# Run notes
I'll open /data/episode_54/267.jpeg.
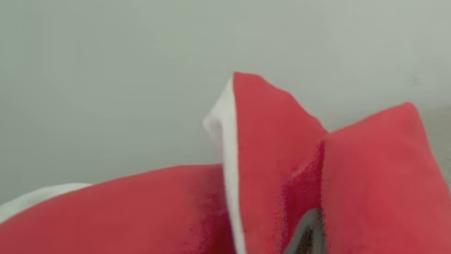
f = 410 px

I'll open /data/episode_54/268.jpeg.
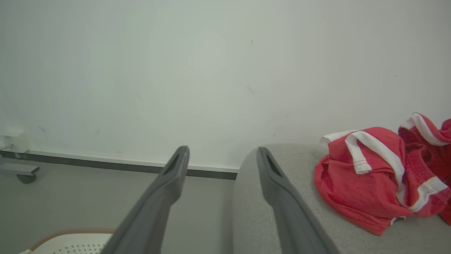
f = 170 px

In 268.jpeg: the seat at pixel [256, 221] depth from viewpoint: 0.313 m
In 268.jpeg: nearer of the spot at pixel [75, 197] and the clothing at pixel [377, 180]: The clothing at pixel [377, 180]
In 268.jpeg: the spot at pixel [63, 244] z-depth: 0.405 m
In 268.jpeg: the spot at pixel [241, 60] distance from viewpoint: 0.604 m
